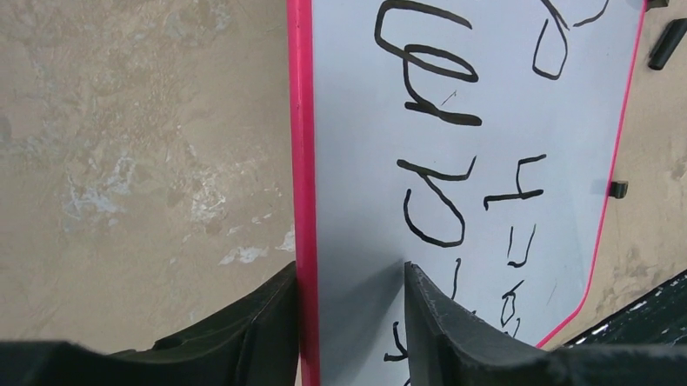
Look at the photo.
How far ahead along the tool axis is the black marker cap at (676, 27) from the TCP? 9.1 inches more.
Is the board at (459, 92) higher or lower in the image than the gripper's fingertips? In the image, the board at (459, 92) appears higher than the gripper's fingertips.
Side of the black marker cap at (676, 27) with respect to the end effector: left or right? My answer: right.
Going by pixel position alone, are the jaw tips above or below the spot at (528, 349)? The jaw tips appear above the spot at (528, 349) in the photo.
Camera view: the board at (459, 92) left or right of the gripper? Hmm, right.
